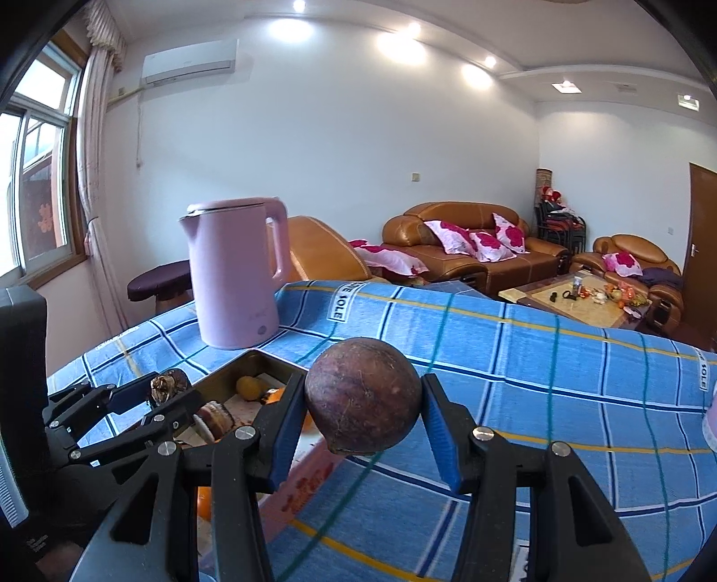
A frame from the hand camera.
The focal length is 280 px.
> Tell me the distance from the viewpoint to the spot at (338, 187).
approximately 2.19 m
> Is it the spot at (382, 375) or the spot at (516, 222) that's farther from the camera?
the spot at (516, 222)
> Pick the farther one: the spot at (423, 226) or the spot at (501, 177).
the spot at (501, 177)
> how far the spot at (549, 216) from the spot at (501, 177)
approximately 0.84 m
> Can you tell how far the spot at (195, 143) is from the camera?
approximately 1.53 m
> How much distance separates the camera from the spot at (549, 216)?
approximately 2.89 m
